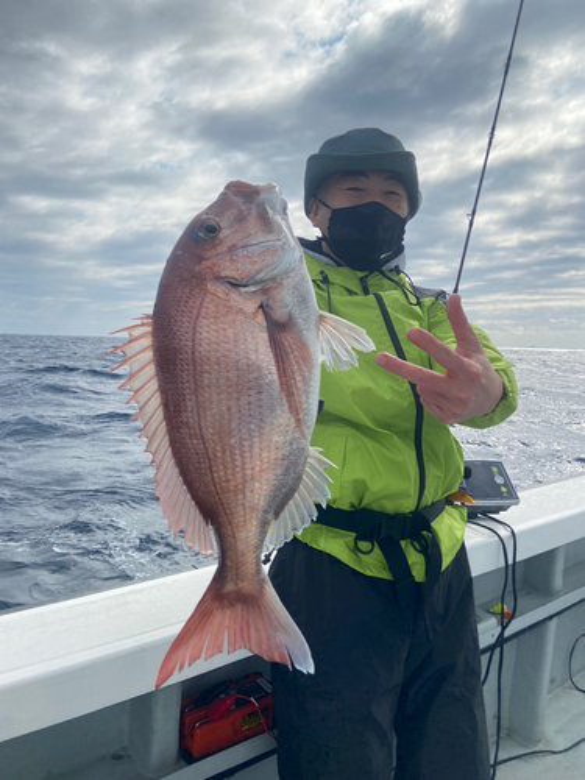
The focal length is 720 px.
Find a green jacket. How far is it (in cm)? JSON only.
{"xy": [390, 415], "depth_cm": 131.8}
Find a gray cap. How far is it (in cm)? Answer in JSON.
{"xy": [362, 159], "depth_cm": 140.5}
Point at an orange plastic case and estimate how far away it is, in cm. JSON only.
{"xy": [226, 715], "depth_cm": 143.9}
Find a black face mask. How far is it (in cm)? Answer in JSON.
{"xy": [365, 234], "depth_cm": 143.0}
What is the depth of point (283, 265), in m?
0.988
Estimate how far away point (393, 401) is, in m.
1.307
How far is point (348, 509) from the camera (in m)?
1.300
